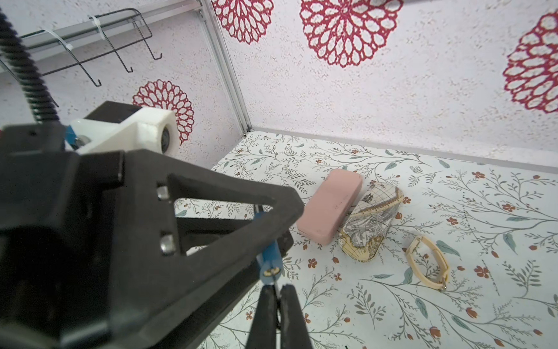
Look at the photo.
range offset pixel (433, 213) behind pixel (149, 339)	31.2 centimeters
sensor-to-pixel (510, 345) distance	24.1 centimeters
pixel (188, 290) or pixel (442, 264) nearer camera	Pixel (188, 290)
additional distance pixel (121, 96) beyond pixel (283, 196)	37.5 centimeters
